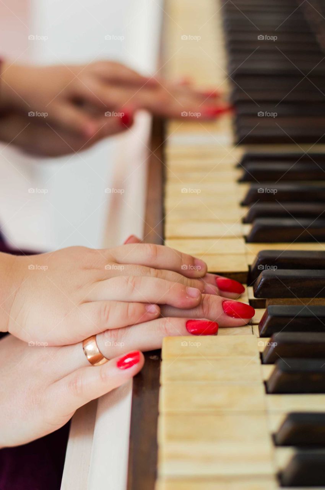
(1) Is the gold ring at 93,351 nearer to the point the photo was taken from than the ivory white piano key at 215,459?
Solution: No.
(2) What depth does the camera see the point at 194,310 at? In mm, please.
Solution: It's about 381mm away.
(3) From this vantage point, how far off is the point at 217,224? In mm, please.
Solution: I'd estimate 444mm.
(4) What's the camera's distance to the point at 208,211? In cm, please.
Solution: Maybe 45.6cm.
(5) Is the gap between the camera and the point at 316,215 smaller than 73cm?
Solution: Yes.
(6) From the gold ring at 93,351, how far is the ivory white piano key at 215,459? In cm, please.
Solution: The distance is about 10.1cm.
